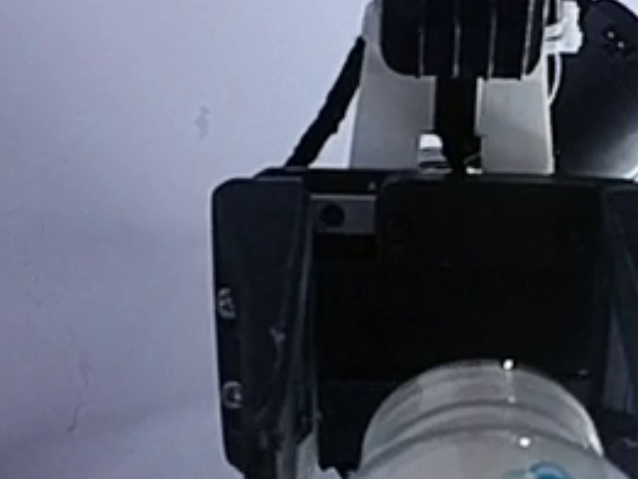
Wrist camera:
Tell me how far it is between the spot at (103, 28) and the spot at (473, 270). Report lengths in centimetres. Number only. 58.3
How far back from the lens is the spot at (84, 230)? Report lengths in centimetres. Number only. 74.2
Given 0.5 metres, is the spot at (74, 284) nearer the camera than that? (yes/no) No.
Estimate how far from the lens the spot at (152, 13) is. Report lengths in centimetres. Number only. 70.3
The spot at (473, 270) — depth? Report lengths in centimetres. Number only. 19.2
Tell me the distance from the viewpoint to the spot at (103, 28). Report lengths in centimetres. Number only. 69.7
